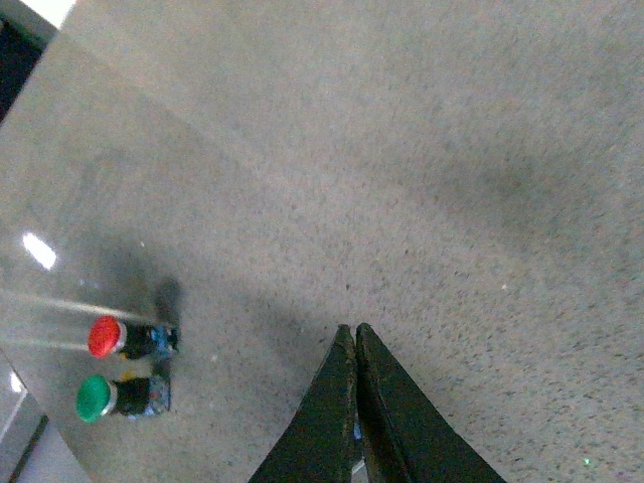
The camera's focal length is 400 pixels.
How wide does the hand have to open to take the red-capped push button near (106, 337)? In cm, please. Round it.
3

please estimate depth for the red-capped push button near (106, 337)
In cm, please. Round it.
35

